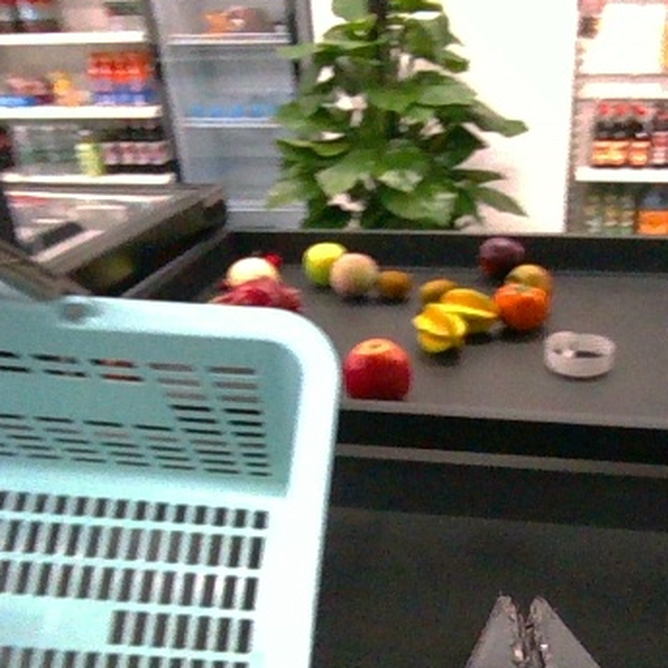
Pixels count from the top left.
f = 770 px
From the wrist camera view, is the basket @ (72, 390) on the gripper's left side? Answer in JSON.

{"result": true}

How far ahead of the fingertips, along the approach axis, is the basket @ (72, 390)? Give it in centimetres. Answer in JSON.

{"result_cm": 30.2}

